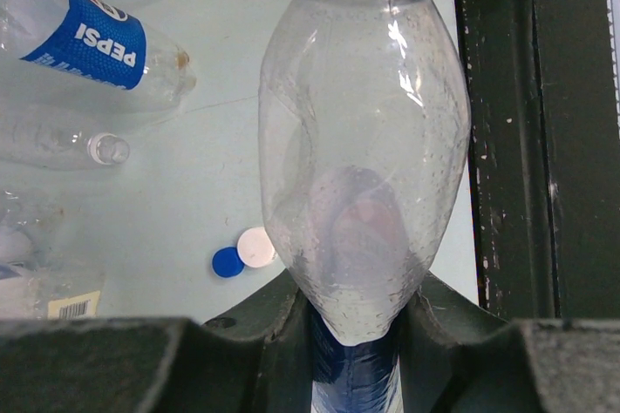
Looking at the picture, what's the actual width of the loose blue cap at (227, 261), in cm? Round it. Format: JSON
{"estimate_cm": 3}
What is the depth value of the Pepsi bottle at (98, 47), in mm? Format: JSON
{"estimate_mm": 282}
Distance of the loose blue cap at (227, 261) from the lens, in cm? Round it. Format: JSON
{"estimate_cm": 37}
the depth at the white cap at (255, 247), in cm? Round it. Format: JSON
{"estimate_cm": 37}
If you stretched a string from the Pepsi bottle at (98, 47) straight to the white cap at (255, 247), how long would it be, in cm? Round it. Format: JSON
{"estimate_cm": 21}
